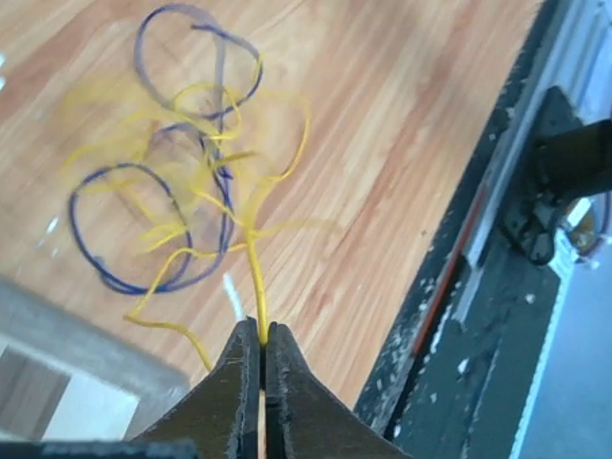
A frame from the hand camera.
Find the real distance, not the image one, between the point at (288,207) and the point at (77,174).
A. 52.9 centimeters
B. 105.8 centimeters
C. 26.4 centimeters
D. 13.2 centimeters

D

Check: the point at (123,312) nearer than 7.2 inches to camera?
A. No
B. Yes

A

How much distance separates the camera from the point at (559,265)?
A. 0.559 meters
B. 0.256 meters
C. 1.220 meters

A

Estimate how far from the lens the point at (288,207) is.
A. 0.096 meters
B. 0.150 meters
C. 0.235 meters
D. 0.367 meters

D

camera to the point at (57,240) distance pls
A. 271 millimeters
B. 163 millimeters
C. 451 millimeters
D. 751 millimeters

A

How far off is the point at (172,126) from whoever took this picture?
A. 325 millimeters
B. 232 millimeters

A

